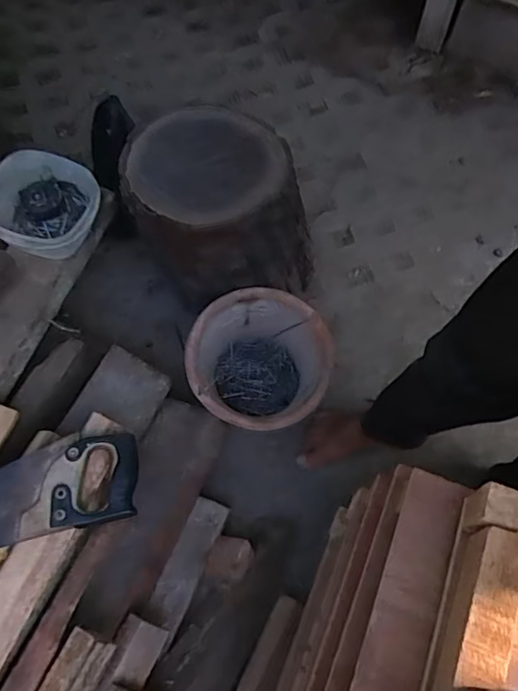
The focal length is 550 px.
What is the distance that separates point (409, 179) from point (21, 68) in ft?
3.464

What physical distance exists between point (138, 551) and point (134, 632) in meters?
0.113

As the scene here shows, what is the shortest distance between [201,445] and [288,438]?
20.5cm

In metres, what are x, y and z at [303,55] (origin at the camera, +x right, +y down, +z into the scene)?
(0.124, -0.787, 1.503)

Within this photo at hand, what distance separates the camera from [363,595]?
0.564 m

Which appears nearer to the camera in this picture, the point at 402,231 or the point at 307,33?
the point at 402,231

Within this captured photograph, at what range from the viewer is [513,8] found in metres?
1.432

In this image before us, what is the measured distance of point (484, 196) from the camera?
4.345 ft

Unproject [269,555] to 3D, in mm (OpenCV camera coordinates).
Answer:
(18, 349, 916)

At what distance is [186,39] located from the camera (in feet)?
5.301

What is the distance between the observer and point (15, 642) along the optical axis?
2.258 feet

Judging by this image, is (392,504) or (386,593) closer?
(386,593)

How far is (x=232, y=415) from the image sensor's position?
36.54 inches

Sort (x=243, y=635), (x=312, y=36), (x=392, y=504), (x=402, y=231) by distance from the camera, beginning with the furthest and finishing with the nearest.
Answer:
(x=312, y=36) → (x=402, y=231) → (x=243, y=635) → (x=392, y=504)

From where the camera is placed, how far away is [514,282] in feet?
2.045

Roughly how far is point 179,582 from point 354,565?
37.0 cm

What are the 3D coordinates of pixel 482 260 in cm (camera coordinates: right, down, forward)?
(50.3, -19.1, 122.3)

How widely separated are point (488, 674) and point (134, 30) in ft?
5.631

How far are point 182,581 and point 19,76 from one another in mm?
1334

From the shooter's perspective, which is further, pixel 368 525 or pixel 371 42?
pixel 371 42

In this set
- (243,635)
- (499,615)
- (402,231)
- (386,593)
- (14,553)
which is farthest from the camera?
(402,231)

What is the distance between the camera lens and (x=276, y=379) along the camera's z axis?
105.5 cm

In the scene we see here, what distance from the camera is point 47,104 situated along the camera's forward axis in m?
1.377
